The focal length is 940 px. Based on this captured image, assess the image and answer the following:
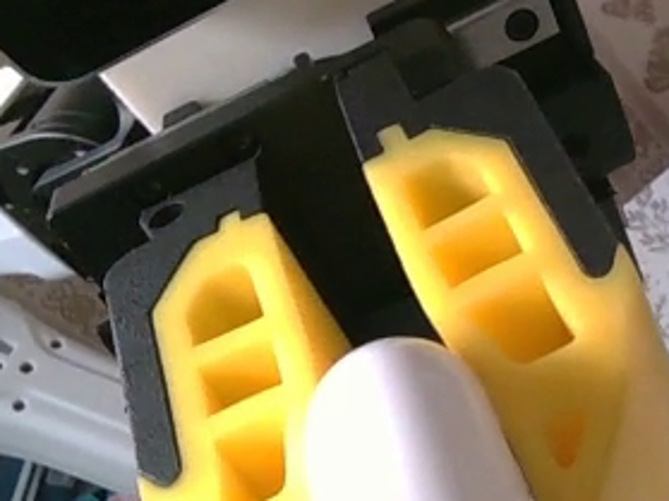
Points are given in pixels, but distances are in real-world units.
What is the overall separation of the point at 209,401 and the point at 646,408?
2.14 inches

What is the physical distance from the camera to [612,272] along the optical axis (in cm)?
10.9

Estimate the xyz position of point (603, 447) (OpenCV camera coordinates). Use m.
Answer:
(0.029, 0.022, 0.100)

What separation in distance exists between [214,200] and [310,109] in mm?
23

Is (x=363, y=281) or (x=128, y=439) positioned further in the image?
(x=128, y=439)

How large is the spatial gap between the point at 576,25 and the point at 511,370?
0.07m

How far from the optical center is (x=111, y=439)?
0.46m

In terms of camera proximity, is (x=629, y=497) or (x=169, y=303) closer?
(x=629, y=497)

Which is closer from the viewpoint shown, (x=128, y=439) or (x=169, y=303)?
(x=169, y=303)

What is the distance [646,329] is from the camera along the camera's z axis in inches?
4.16

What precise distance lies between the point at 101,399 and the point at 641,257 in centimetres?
37.6

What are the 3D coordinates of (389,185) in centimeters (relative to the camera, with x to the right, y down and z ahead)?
(0.8, -0.9, 12.8)

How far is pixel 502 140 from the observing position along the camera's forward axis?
12.6 cm

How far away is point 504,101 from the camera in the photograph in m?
0.13

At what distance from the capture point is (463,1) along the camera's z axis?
0.16m

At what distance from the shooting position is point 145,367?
0.13 metres

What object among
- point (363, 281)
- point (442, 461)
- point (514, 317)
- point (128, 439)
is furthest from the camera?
point (128, 439)

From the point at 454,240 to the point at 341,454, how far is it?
36 mm

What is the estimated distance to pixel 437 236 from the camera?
0.398 feet

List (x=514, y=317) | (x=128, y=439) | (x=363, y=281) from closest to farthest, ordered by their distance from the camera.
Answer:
(x=514, y=317), (x=363, y=281), (x=128, y=439)

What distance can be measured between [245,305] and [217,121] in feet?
0.13

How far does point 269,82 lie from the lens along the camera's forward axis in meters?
0.16

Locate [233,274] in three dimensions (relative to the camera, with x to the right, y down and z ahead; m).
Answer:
(-0.013, 0.003, 0.132)
